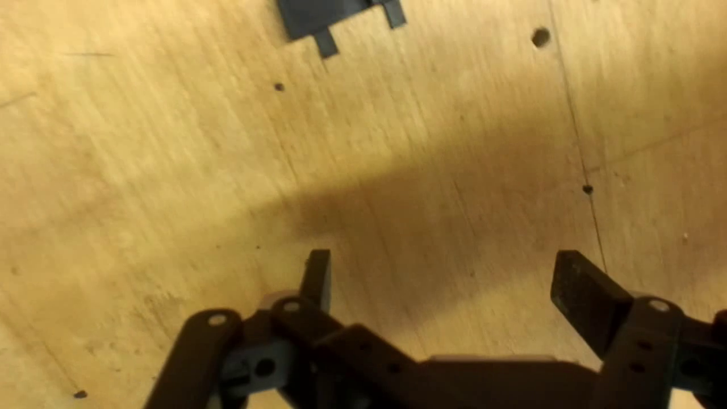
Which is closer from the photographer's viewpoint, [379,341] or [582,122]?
[379,341]

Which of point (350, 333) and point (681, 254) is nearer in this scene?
point (350, 333)

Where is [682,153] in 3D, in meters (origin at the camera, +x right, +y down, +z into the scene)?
(0.182, -0.031, 0.240)

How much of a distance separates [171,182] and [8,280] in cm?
9.6

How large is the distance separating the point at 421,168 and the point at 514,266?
8.3 cm

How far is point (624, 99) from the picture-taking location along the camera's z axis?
227 mm

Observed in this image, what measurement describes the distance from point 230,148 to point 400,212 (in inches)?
3.71

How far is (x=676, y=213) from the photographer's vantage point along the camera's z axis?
25.0cm

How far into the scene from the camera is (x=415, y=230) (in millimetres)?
231

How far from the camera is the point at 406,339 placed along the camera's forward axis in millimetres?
248

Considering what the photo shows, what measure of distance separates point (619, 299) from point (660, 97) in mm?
161

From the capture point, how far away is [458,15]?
0.668ft

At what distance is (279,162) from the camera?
0.211m

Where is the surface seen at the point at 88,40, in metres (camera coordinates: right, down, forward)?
(-0.123, -0.074, 0.185)

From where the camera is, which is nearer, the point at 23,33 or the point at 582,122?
the point at 23,33

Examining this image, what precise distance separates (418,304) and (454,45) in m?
0.142

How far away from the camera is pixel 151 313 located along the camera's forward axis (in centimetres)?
22.4

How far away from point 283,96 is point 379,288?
0.383ft

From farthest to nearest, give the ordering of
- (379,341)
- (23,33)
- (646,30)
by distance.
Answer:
(646,30) > (23,33) > (379,341)

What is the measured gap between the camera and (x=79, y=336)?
0.726 ft

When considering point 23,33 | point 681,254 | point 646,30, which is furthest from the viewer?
point 681,254

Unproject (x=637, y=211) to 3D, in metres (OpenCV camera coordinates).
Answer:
(0.161, 0.003, 0.246)

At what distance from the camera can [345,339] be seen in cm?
9.3
